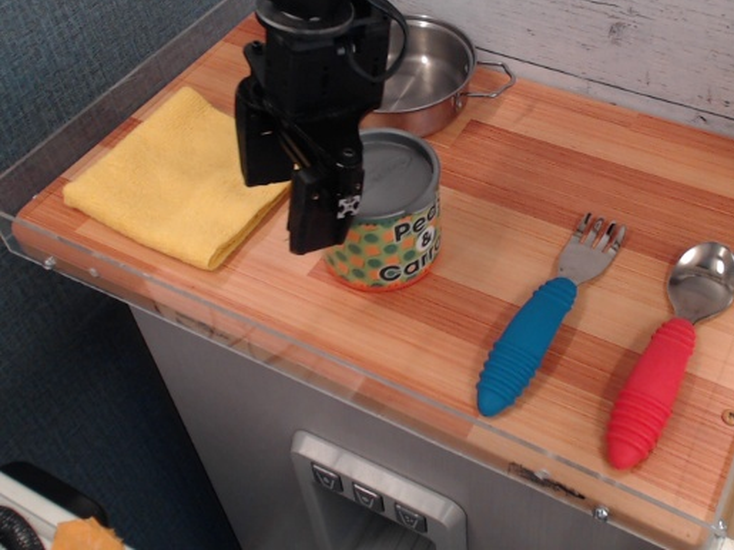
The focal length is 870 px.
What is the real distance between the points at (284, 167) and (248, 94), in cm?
4.8
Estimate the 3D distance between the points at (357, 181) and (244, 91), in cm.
7.6
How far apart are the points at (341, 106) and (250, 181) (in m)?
0.081
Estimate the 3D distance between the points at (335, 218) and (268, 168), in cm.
6.0
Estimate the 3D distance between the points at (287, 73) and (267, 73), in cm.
2.2
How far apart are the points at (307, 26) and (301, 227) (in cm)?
8.9
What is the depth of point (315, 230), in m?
0.393
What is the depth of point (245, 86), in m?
0.407
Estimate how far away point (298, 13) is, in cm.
34.4
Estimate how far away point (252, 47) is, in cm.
40.7
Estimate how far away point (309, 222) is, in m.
0.375
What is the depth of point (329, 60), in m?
0.360
